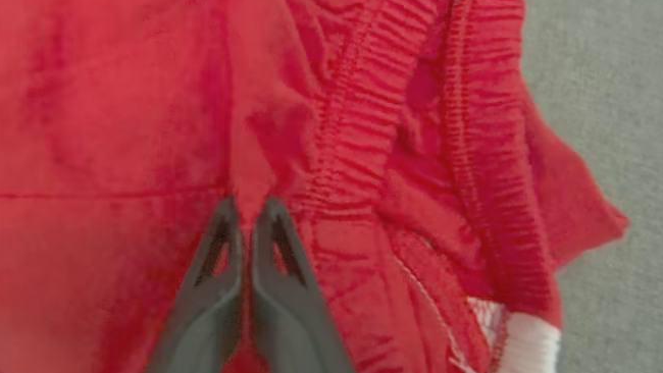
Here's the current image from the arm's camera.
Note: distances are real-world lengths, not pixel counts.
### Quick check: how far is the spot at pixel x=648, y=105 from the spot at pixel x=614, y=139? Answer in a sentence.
The spot at pixel x=614, y=139 lies at a distance from the spot at pixel x=648, y=105 of about 0.021 m.

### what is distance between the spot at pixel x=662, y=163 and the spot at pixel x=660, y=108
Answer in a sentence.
Taking depth into account, the spot at pixel x=662, y=163 and the spot at pixel x=660, y=108 are 0.023 m apart.

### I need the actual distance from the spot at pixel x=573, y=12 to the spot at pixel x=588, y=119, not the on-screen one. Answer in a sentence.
Between the spot at pixel x=573, y=12 and the spot at pixel x=588, y=119, the distance is 0.049 m.

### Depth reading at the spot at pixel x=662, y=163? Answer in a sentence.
The spot at pixel x=662, y=163 is at a depth of 0.179 m.

